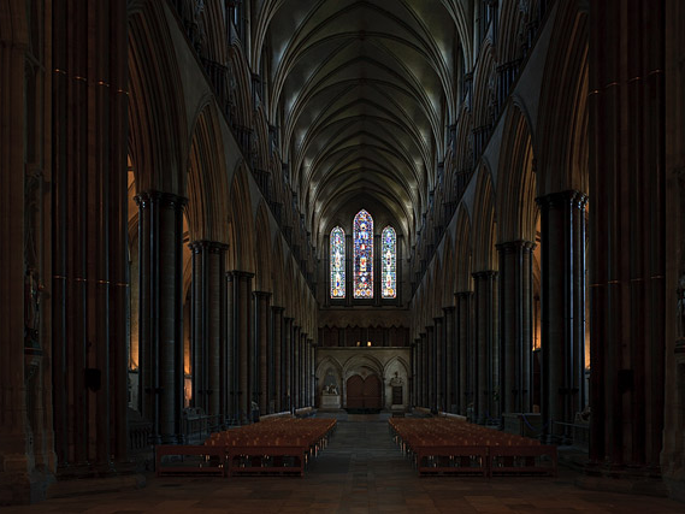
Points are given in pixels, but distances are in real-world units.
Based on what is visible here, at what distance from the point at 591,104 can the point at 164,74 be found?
33.8 feet

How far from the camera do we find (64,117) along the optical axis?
13350mm

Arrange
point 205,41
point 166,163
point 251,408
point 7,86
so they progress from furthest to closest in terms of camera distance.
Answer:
point 251,408 > point 205,41 > point 166,163 > point 7,86

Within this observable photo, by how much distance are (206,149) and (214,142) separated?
506 millimetres

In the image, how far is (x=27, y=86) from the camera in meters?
11.8

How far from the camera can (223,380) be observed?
26.8m

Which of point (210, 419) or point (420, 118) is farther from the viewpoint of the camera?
point (420, 118)

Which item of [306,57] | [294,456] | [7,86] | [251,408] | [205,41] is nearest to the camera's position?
[7,86]

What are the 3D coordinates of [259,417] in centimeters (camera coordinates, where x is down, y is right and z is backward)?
(660, -342, -3407)

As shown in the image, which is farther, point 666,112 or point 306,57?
point 306,57

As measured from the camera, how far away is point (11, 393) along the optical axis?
10.9m

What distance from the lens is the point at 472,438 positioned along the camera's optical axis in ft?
55.0

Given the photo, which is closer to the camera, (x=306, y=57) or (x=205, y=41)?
(x=205, y=41)

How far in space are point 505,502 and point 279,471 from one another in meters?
5.21

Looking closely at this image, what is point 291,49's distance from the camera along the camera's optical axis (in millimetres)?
36891

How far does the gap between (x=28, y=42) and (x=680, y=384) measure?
10.4 metres

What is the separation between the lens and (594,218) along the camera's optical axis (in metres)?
14.0

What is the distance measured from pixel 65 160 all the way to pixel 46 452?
4613 mm

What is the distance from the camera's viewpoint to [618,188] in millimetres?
13396

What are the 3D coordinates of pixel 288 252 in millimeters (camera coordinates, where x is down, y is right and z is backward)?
(-266, -2990, -45625)

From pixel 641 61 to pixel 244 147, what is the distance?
61.1ft

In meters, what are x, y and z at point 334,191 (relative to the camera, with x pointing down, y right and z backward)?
(-5.02, -0.65, -63.71)

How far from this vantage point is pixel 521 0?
23411 millimetres
